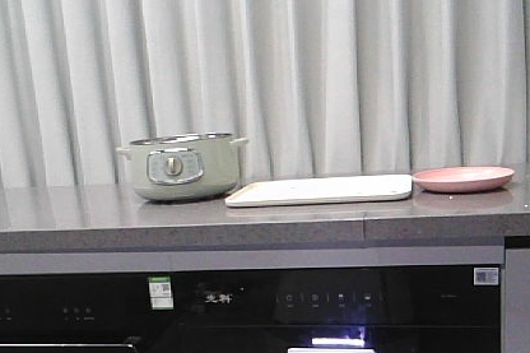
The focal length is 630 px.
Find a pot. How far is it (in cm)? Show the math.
Position in the image: (189, 166)
Endpoints: (132, 172), (238, 162)
Apparent size = √((238 − 132)² + (172 − 162)²) = 106 px
True size ≈ 23.6 cm
Distance = focal length × true size / apparent size = 630 × 23.6 / 106 = 140.3 cm
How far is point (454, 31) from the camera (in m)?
1.560
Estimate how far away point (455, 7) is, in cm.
155.5
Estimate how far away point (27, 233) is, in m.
1.236
